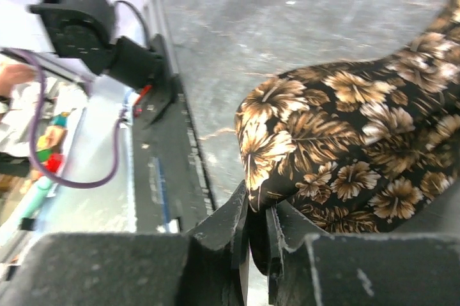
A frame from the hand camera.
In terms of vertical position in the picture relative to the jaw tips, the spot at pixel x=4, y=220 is further down.
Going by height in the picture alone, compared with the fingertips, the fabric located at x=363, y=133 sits higher.
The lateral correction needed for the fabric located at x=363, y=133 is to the right.
